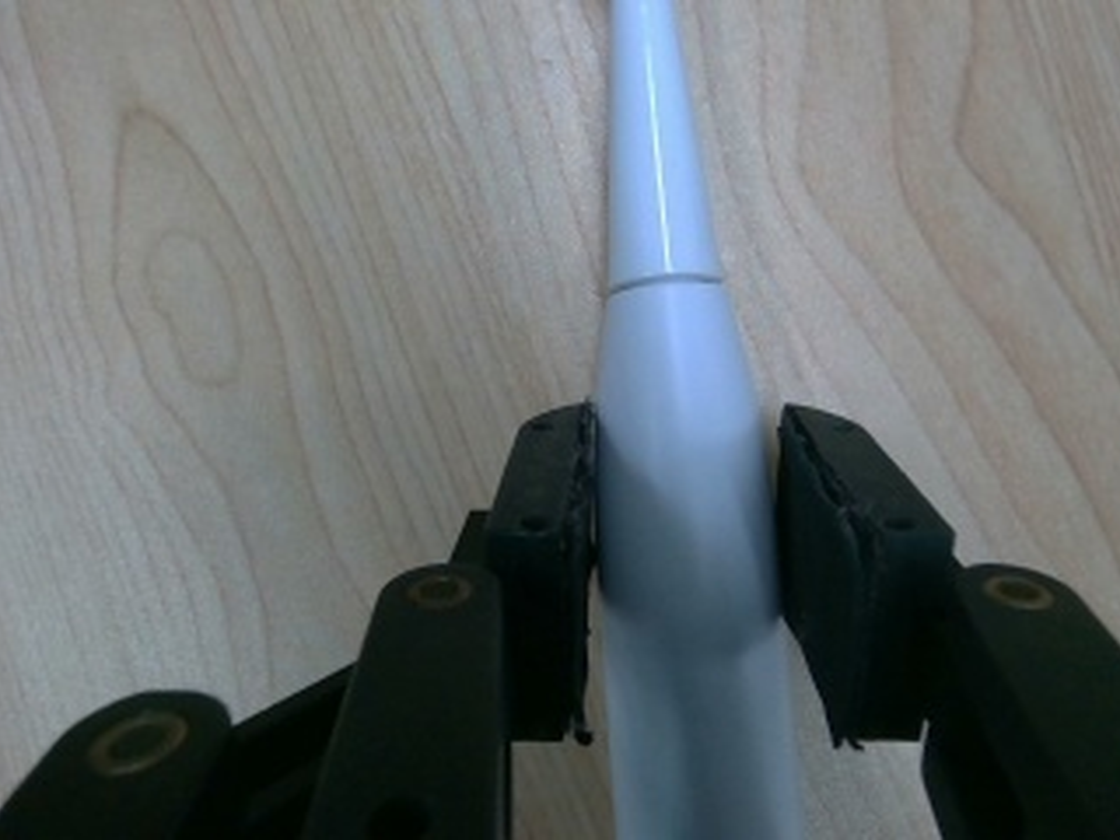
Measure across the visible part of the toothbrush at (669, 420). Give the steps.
True span ≈ 1.9 cm
Edges: (601, 425), (758, 414)
Span in pixels = sqrt((758 - 601)^2 + (425 - 414)^2) = 157 px
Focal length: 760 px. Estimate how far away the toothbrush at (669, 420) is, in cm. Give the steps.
Distance from the camera = focal length * true span / span in pixels = 760 * 1.9 / 157 = 9.2 cm
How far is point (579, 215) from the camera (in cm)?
11.6
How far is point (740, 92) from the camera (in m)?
0.118
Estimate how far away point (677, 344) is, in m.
0.087
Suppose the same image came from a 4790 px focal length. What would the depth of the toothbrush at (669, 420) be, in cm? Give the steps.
Distance from the camera = focal length * true span / span in pixels = 4790 * 1.9 / 157 = 58.0 cm
